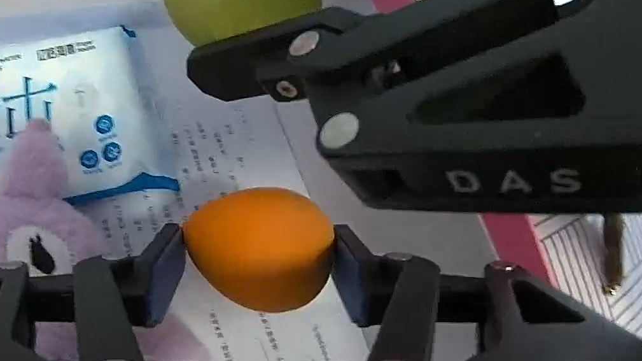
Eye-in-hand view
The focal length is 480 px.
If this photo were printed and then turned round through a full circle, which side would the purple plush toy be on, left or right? left
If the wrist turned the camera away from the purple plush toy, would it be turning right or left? right
